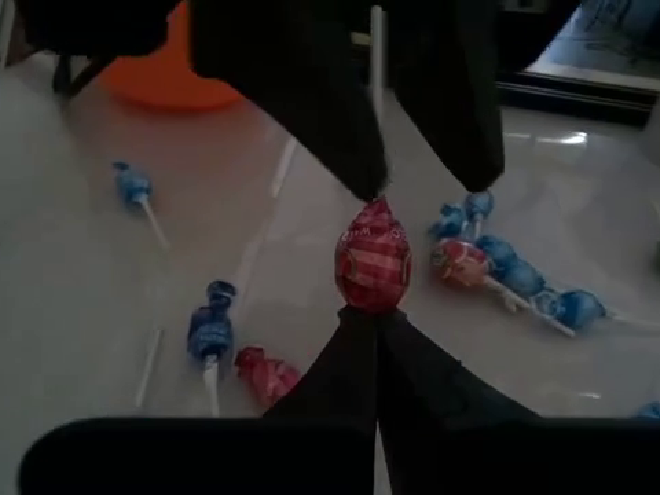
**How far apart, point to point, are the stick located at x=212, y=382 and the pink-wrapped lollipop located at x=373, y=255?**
11.7 cm

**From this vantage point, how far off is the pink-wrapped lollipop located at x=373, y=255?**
10.7 cm

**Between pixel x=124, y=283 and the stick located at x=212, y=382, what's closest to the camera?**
the stick located at x=212, y=382

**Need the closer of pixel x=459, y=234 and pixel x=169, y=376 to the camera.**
pixel x=169, y=376

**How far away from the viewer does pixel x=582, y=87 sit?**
49.8 cm

